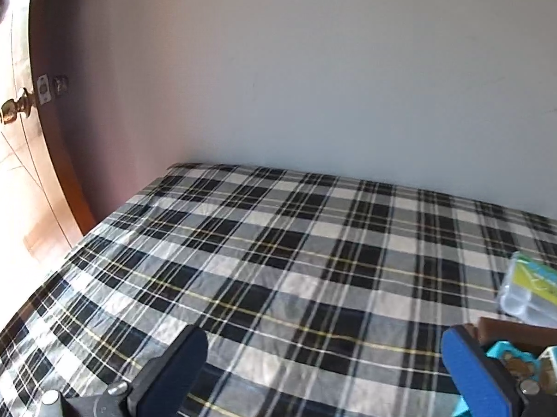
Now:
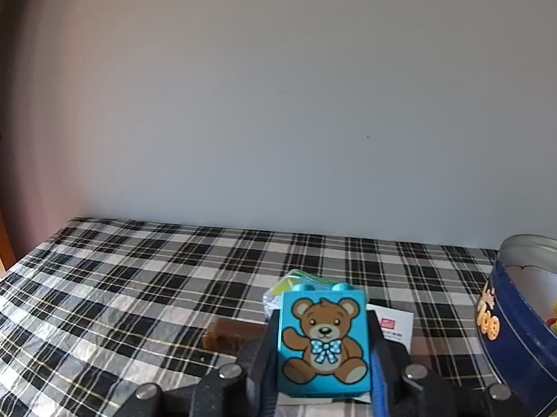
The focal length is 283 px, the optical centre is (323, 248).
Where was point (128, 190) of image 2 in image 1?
[259, 131]
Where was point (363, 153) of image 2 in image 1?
[552, 126]
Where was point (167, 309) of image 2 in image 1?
[375, 296]
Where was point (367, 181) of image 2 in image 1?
[551, 156]
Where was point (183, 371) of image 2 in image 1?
[434, 388]
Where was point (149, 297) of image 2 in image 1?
[340, 277]
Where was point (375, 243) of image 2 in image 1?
[548, 222]
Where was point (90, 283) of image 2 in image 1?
[232, 254]
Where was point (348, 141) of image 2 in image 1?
[540, 111]
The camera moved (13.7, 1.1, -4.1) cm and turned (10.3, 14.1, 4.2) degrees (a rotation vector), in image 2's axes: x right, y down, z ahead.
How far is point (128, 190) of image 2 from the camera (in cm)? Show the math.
Same point in image 1: (259, 131)
Lens distortion: too large to triangulate
Depth by eye ≈ 36.9 cm
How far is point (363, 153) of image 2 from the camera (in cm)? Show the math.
Same point in image 1: (552, 126)
Lens distortion: too large to triangulate
Depth by eye ≈ 34.0 cm
